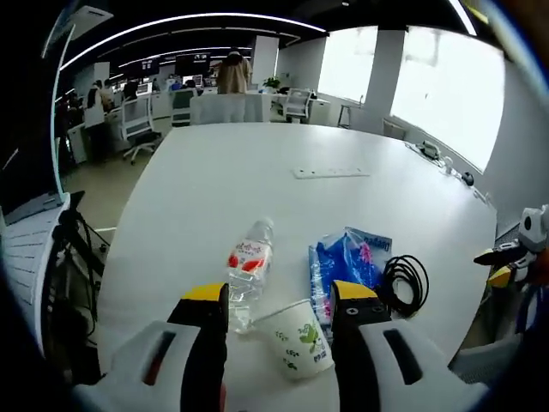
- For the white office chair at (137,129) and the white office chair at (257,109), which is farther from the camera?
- The white office chair at (137,129), it's more distant.
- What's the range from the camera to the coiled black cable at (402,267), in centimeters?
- Around 26.0 centimeters.
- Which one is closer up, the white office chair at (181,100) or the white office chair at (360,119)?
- It looks like the white office chair at (360,119) is nearer.
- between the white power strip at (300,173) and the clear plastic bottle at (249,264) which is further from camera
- I'd go with the white power strip.
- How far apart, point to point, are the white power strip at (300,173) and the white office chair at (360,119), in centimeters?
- It's about 131.2 centimeters.
